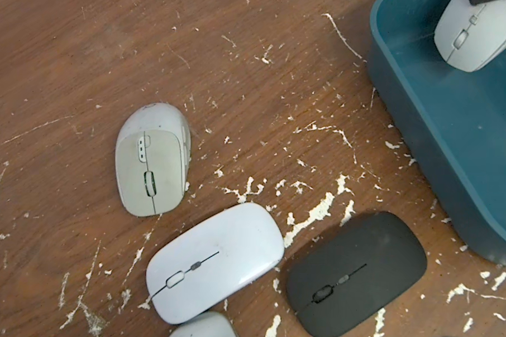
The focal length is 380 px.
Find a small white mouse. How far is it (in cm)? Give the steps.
Position in the image: (155, 132)
Edge pixels: (153, 104), (153, 214)
Apparent size = 214 - 104 = 110 px
Real size ≈ 9.3 cm
Distance from the camera = focal length * real size / apparent size = 380 * 9.3 / 110 = 32.1 cm
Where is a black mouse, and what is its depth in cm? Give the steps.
Position in the image: (364, 267)
Edge pixels: (296, 316), (410, 231)
Apparent size = sqrt((410 - 296)^2 + (316 - 231)^2) = 142 px
Real size ≈ 10.7 cm
Distance from the camera = focal length * real size / apparent size = 380 * 10.7 / 142 = 28.6 cm
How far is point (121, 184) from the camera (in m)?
0.317
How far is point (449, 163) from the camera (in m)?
0.269
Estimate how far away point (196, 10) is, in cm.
43.1
